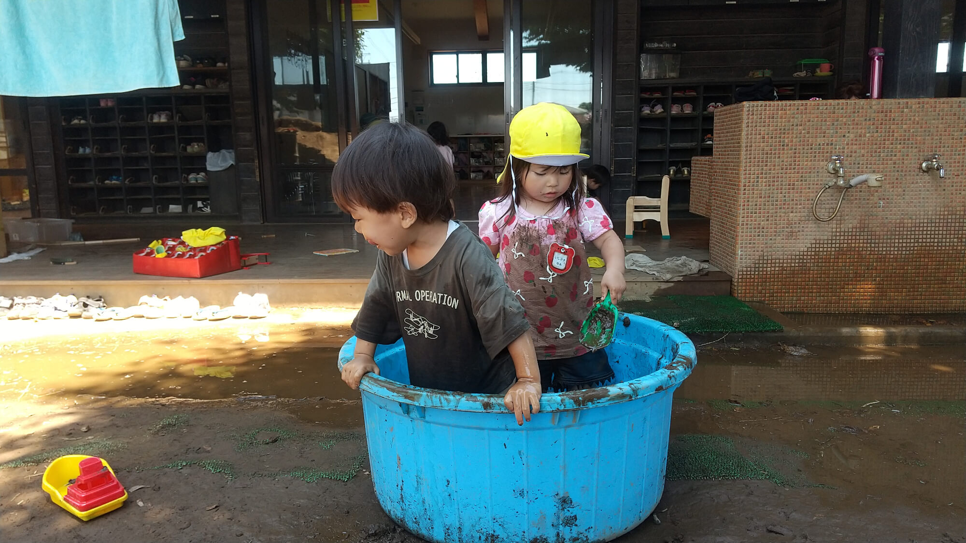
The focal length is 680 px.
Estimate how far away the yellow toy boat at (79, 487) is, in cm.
211.1
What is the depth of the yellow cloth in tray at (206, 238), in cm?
529.3
